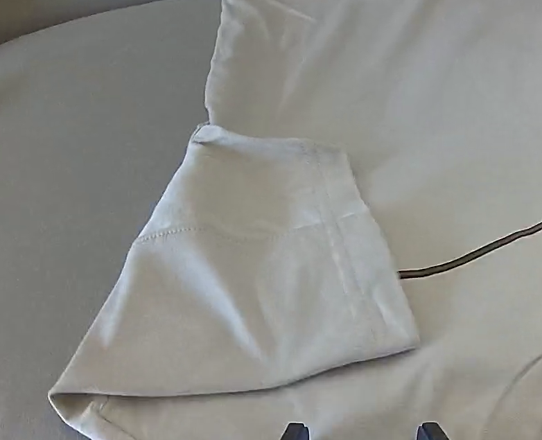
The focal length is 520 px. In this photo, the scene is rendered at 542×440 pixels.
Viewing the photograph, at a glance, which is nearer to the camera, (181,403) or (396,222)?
(181,403)

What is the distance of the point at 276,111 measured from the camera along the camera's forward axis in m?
0.347

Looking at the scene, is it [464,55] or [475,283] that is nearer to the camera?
[475,283]

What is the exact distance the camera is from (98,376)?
0.624ft

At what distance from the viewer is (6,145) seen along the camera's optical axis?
0.378 m

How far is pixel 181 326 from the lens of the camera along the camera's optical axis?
20.1 cm

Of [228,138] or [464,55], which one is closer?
[228,138]

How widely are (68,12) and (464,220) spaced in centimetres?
59.5

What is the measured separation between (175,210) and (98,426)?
11.4 cm

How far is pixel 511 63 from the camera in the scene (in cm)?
37.6

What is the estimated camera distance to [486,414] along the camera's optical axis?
6.33 inches

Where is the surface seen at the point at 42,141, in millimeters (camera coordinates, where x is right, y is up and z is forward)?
(-178, 66, 369)

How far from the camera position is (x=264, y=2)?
0.487 m

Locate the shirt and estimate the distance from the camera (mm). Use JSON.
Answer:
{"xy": [477, 102], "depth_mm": 334}

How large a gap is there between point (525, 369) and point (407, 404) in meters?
0.050

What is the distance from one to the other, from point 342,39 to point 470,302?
30.0cm

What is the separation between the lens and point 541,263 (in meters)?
0.210

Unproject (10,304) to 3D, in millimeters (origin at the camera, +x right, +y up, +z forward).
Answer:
(-137, -37, 241)
